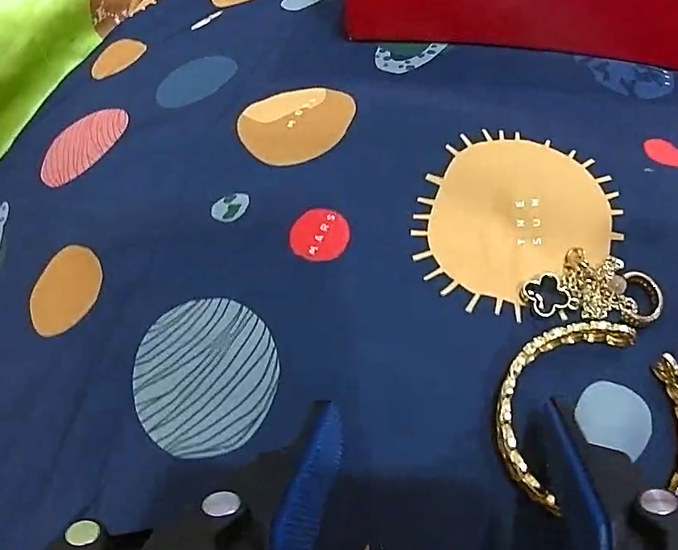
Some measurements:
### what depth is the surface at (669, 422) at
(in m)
0.110m.

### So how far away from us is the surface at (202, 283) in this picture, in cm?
15.5cm.

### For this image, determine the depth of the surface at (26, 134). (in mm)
227mm.

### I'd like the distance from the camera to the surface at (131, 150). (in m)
0.197m.

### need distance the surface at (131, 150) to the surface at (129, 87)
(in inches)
2.2in.

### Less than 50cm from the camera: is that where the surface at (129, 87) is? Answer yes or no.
Yes.

